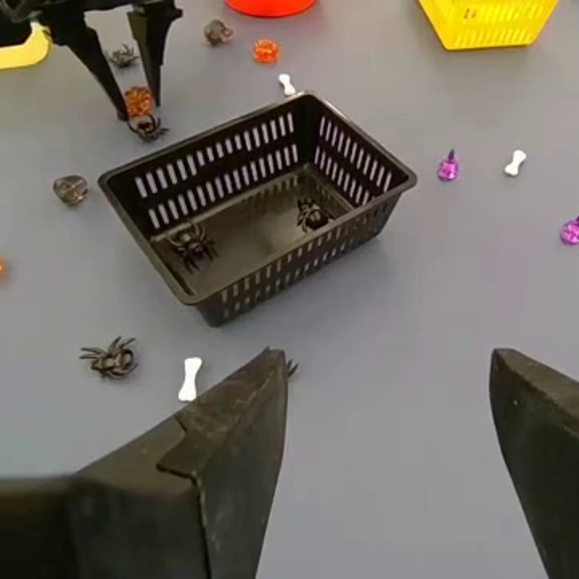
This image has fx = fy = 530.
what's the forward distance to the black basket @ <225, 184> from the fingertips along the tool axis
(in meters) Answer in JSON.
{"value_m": 0.257}
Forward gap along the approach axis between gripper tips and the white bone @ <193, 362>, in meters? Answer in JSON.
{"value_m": 0.161}
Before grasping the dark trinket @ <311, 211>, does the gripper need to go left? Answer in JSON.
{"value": true}
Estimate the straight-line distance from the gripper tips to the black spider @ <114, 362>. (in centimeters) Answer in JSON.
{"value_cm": 22.5}
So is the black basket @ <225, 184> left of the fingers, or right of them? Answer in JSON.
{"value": "left"}
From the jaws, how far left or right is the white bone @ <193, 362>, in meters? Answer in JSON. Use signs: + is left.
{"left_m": 0.092}
